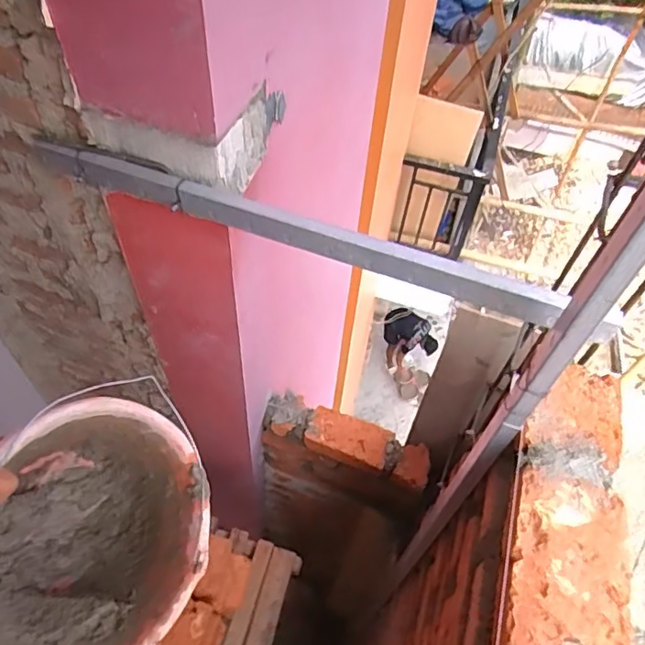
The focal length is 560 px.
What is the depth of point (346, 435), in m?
1.348
